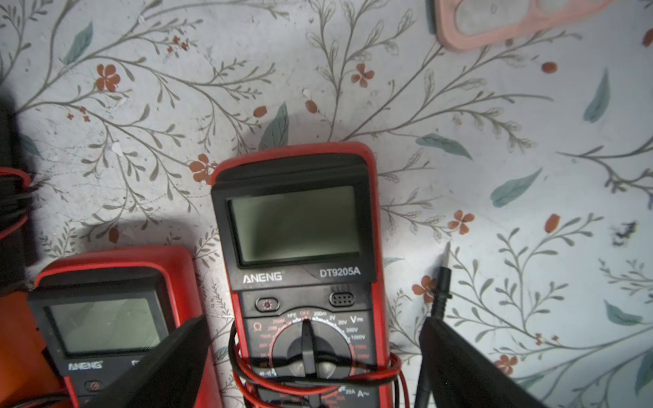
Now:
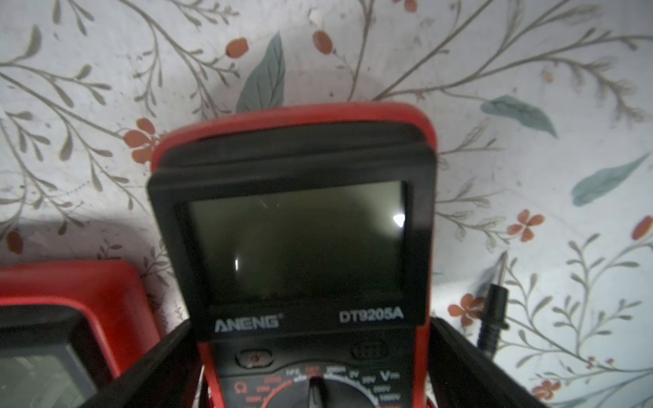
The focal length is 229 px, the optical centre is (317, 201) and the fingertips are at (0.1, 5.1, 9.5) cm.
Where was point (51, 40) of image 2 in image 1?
[154, 111]
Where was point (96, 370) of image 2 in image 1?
[167, 312]
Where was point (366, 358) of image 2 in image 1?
[339, 306]
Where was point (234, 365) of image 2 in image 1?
[253, 309]
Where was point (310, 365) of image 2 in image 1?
[303, 310]
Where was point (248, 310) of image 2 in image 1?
[263, 268]
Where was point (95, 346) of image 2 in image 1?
[167, 296]
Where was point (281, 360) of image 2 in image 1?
[284, 306]
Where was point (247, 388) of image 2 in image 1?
[261, 327]
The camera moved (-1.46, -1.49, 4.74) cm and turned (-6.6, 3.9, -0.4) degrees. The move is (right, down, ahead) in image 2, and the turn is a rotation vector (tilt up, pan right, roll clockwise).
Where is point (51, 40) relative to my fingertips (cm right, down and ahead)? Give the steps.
In image 1: (154, 111)
Lens distortion: small
Without the rotation = (154, 111) rotated by (6.6, -3.9, 0.4) degrees = (120, 71)
Parallax in x = 120 - 51 = 69 px
Pixels from centre = 120 - 317 = -197 px
Depth = (focal length × move right - pixels from centre × move ahead) / parallax = (229 × (-1.46) - (-197) × 4.74) / 69 = (-334.34 - (-933.78)) / 69 = 599.44 / 69 = 8.7 cm
Right of the camera ≈ -10.1 cm
Down from the camera ≈ -5.7 cm
From the fingertips = (right, down, depth) - fingertips = (-10.1, -5.7, 8.7) - (0.1, 5.1, 9.5) = (-10.2, -10.8, -0.8) cm
Is that point where the fingertips would close? no
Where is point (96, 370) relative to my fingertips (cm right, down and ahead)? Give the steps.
In image 1: (167, 312)
Lens distortion: small
Without the rotation = (167, 312) rotated by (6.6, -3.9, 0.4) degrees = (151, 284)
Parallax in y = 284 - 370 = -86 px
Pixels from centre = 284 - 201 = 83 px
Depth = (focal length × move down - pixels from centre × move ahead) / parallax = (229 × (-1.49) - 83 × 4.74) / (-86) = (-341.21 - 393.42) / (-86) = -734.63 / (-86) = 8.5 cm
Right of the camera ≈ -8.2 cm
Down from the camera ≈ 5.9 cm
From the fingertips = (right, down, depth) - fingertips = (-8.2, 5.9, 8.5) - (0.1, 5.1, 9.5) = (-8.3, 0.8, -1.0) cm
Is that point where the fingertips would close? no
